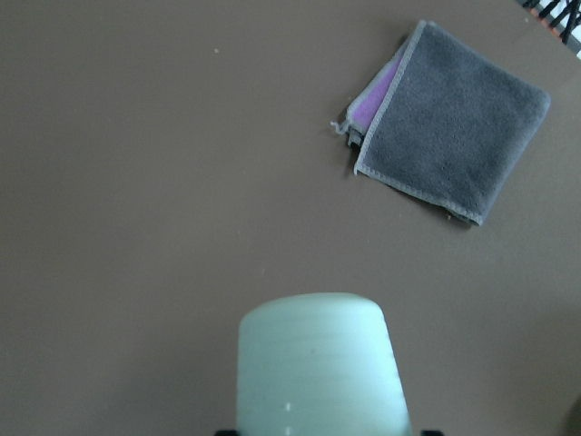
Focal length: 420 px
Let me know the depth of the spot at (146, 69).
33.8 cm
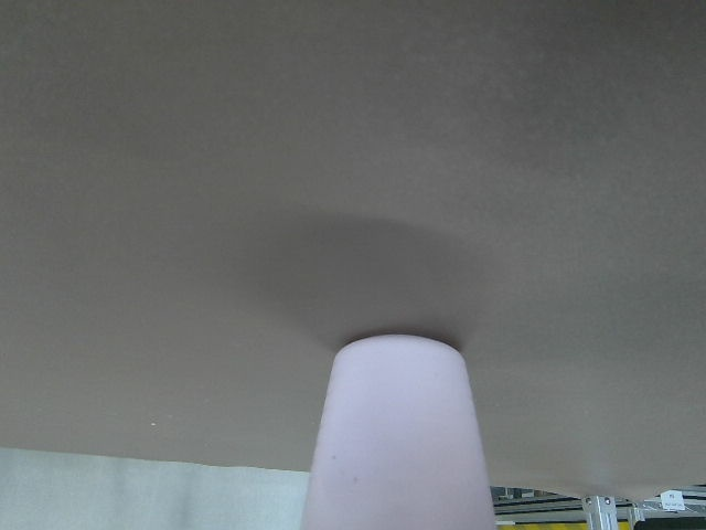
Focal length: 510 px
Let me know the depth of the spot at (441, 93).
9.7 cm
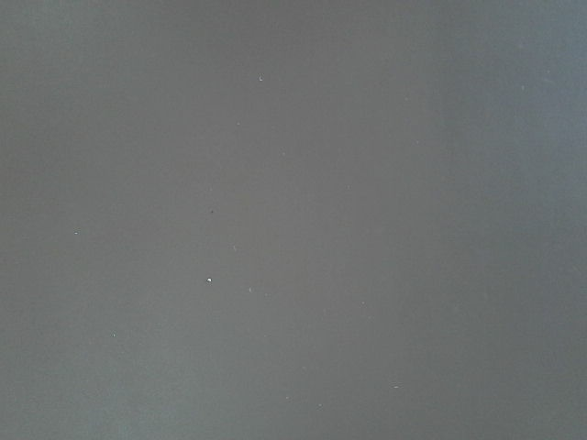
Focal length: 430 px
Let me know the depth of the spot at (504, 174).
36.7 cm
